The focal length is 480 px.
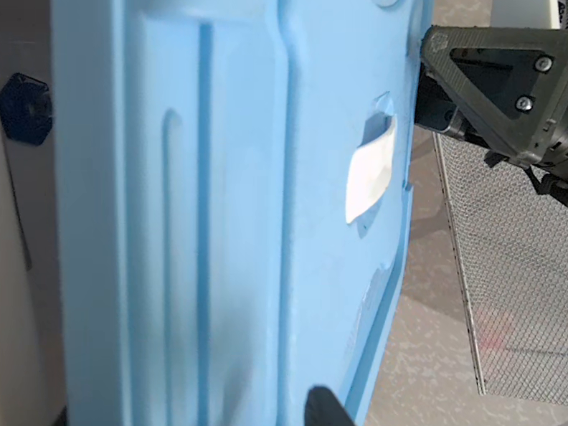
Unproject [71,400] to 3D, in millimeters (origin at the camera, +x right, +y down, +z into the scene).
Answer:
(-29, 24, 66)

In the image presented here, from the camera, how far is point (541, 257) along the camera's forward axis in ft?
2.073

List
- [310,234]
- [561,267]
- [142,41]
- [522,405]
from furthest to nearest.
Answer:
1. [522,405]
2. [561,267]
3. [310,234]
4. [142,41]

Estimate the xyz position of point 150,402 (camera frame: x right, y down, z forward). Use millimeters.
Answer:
(-19, 25, 70)

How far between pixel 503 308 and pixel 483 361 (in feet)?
0.218

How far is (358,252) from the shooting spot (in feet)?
0.685

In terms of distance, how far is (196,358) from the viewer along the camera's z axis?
83 mm

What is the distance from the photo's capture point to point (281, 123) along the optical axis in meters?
0.105

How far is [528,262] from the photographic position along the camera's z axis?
637 mm

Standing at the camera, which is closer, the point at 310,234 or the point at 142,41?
the point at 142,41

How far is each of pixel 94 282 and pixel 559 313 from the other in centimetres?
68.0

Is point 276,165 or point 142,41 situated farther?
point 276,165

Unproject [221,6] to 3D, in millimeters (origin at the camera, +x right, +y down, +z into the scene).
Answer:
(-9, -26, 62)

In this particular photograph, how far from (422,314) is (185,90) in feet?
2.381

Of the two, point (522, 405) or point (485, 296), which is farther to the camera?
point (522, 405)

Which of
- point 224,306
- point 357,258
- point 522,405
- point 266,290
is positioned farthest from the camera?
point 522,405

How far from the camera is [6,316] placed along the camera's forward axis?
0.092 m

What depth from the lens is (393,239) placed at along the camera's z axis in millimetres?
308

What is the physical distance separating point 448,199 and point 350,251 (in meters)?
0.486

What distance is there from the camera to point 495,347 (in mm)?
648

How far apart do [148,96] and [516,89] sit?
0.231 m

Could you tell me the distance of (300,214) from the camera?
0.124 m
